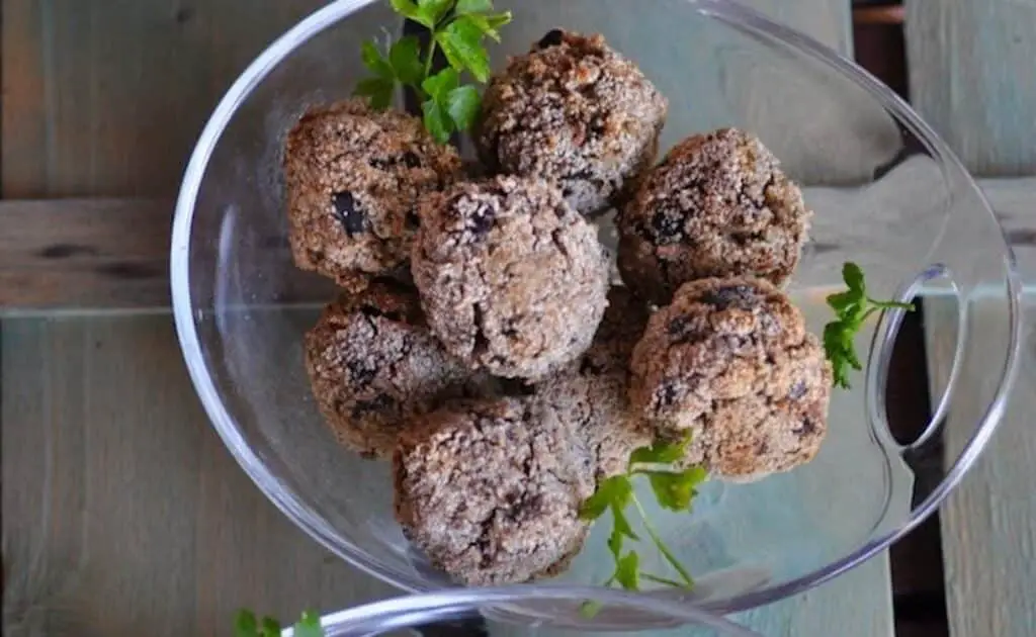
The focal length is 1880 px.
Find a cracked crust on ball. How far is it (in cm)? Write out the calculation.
Pixel: (734, 377)
Edges: (667, 306), (808, 460)
Apparent size = sqrt((808 - 667)^2 + (460 - 306)^2) = 209 px
Real size ≈ 4.2 cm
Distance from the camera = focal length * real size / apparent size = 1880 * 4.2 / 209 = 37.8 cm
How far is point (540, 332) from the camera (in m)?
0.371
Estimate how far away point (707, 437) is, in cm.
38.1
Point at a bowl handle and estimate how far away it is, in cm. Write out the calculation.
Pixel: (886, 352)
Edges: (892, 443), (938, 263)
Apparent size = sqrt((938 - 892)^2 + (443 - 263)^2) = 186 px
Real size ≈ 4.3 cm
Distance from the camera = focal length * real size / apparent size = 1880 * 4.3 / 186 = 43.5 cm
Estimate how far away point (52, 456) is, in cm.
45.2
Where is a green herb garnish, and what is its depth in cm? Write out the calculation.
Pixel: (620, 501)
Edges: (592, 612), (664, 442)
Apparent size = sqrt((664 - 592)^2 + (612 - 442)^2) = 185 px
Real size ≈ 3.7 cm
Distance from the camera = focal length * real size / apparent size = 1880 * 3.7 / 185 = 37.6 cm
